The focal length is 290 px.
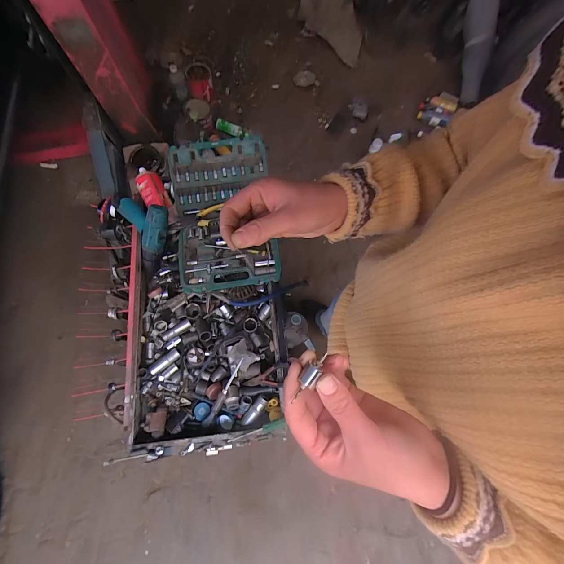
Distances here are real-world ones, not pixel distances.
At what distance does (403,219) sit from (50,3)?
132.2cm

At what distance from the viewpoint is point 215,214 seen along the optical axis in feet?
2.423

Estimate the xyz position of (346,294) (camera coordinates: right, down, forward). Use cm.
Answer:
(11.3, 2.2, 49.9)

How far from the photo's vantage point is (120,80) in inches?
45.99

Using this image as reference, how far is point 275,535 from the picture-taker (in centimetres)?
115.6

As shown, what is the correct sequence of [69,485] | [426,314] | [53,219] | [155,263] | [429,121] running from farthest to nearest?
[429,121], [53,219], [69,485], [155,263], [426,314]

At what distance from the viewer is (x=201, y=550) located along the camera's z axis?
3.720ft

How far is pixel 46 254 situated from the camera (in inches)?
52.78

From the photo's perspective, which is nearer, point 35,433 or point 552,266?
point 552,266

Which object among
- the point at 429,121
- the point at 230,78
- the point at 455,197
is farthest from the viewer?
the point at 429,121

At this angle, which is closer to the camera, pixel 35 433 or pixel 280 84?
pixel 35 433

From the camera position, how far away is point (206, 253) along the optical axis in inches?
28.01

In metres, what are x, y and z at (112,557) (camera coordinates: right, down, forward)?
(-0.667, 1.082, 1.119)

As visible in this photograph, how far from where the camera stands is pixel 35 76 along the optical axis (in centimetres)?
133.3

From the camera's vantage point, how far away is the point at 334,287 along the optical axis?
1444 mm

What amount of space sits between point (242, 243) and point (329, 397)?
15.3 centimetres

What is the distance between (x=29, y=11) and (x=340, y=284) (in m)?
1.561

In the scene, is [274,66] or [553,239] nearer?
[553,239]

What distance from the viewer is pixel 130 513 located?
3.828 feet

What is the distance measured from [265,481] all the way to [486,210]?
1379 mm

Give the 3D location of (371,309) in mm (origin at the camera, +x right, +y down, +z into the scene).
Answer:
(111, 34, 355)

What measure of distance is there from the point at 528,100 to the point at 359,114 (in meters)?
1.730

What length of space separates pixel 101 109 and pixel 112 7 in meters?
0.391
